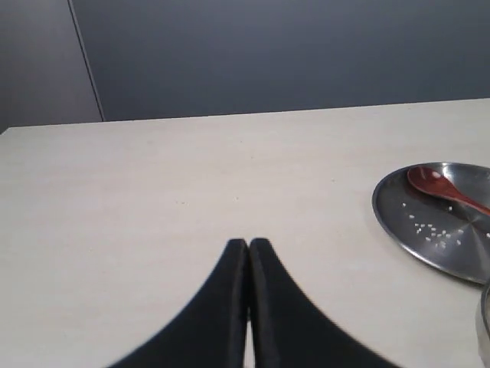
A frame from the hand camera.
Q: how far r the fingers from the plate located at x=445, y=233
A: That's about 0.353 m.
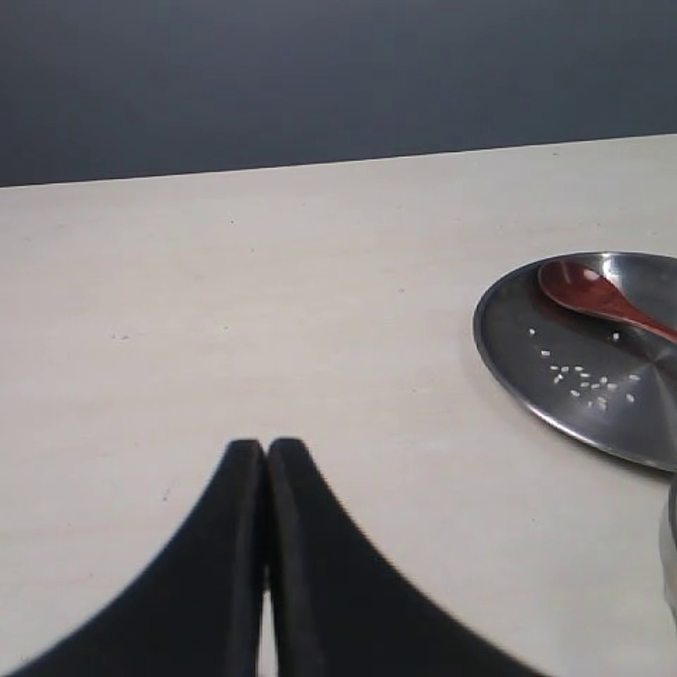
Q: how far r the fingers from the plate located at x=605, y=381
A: That's about 0.346 m.
